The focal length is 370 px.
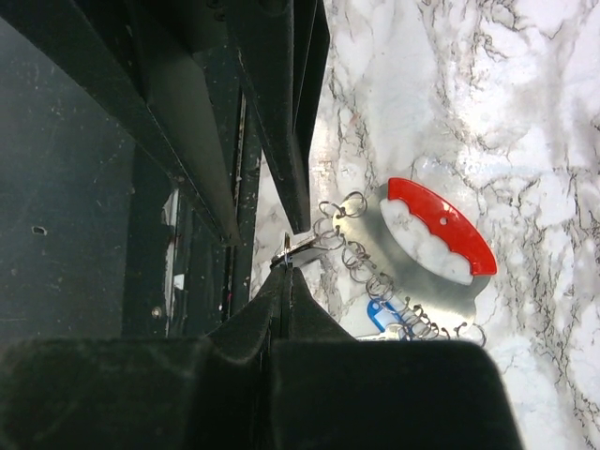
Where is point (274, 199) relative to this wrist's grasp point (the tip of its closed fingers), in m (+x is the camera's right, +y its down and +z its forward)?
(-0.022, -0.047, 0.213)

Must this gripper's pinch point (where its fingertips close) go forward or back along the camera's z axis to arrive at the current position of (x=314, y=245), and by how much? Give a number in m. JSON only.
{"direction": "forward", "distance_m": 0.198}

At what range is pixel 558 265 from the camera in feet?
0.95

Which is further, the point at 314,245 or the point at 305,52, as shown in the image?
the point at 314,245

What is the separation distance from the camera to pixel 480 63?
12.37 inches

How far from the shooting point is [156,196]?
15.80 inches

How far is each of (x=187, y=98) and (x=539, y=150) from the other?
0.29 m

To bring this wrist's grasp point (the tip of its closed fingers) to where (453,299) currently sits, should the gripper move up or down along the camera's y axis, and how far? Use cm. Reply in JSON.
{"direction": "down", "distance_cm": 4.2}

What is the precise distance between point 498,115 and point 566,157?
0.06 m

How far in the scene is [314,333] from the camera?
83mm

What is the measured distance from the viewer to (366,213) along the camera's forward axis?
0.34m

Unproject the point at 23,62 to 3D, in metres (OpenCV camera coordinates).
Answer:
(-0.359, -0.212, 0.469)

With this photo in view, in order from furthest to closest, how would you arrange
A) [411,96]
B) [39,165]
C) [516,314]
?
1. [39,165]
2. [411,96]
3. [516,314]

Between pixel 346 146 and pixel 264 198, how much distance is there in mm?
93

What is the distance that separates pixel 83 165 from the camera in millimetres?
433

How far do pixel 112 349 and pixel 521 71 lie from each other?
0.37 meters

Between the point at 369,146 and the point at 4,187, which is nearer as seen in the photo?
the point at 369,146

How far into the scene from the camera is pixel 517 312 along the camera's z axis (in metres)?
0.30

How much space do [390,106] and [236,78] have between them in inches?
6.42

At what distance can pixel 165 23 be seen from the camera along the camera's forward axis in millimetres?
122

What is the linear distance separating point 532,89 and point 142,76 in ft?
1.05

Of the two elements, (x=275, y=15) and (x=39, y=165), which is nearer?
(x=275, y=15)

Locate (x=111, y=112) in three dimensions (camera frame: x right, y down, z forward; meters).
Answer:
(-0.052, -0.031, 0.100)

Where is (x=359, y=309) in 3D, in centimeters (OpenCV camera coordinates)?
(5.2, 7.5, 33.5)

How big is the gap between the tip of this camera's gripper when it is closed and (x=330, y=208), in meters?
0.20

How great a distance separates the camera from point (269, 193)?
36.4 centimetres

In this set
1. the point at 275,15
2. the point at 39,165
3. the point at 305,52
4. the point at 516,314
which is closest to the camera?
the point at 275,15
